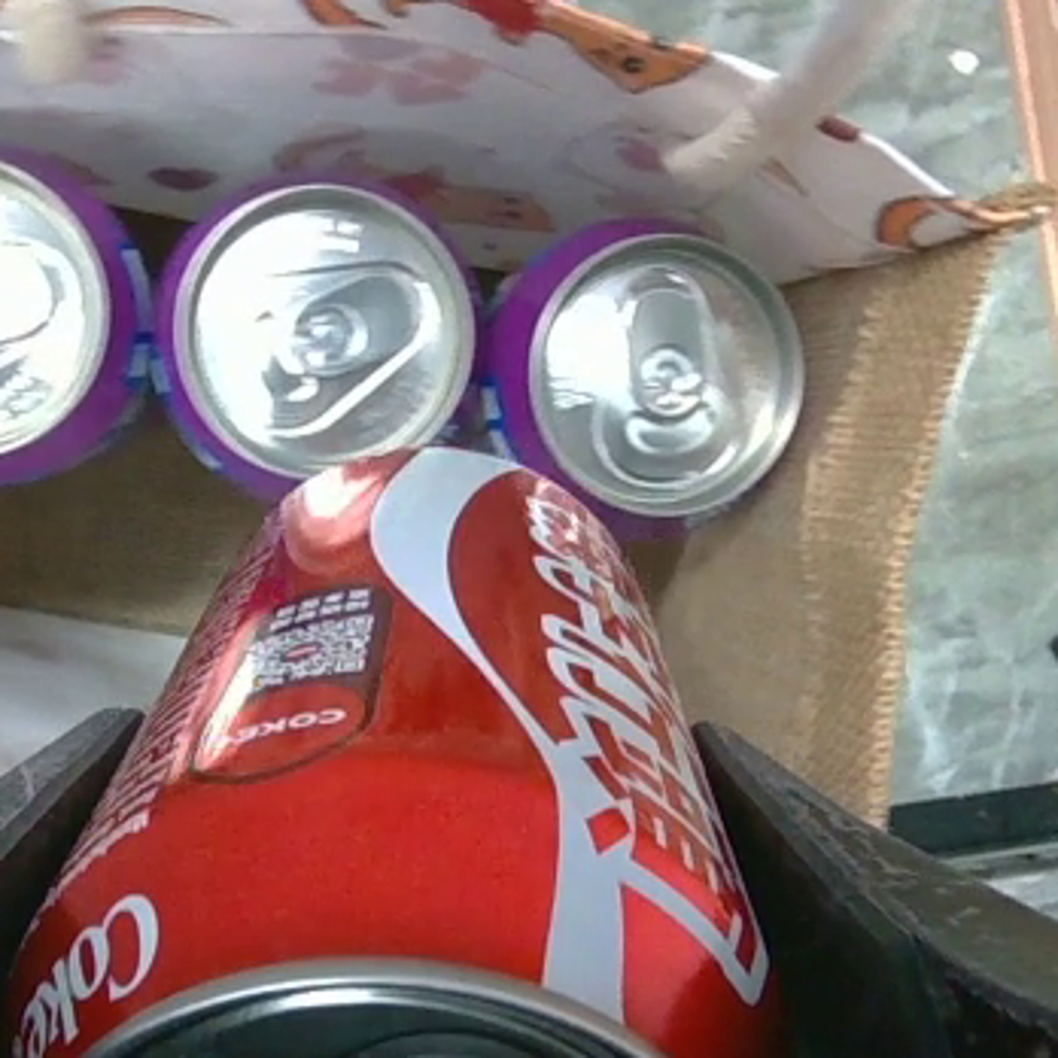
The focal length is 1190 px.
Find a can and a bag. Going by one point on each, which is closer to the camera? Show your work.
Can: pixel (393, 1001), depth ~ 7.4 cm
Bag: pixel (193, 56), depth ~ 21.2 cm
Comparison: 7.4 < 21.2
Answer: can
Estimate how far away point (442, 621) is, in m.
0.113
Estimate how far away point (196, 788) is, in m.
0.094
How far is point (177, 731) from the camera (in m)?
0.110
